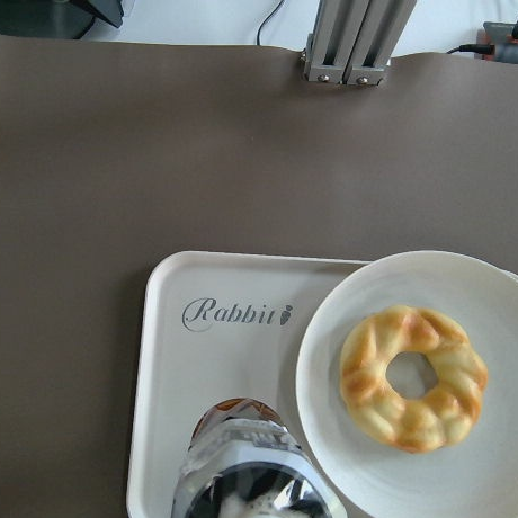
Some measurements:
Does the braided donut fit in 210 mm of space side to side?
Yes
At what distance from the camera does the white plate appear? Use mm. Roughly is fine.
376
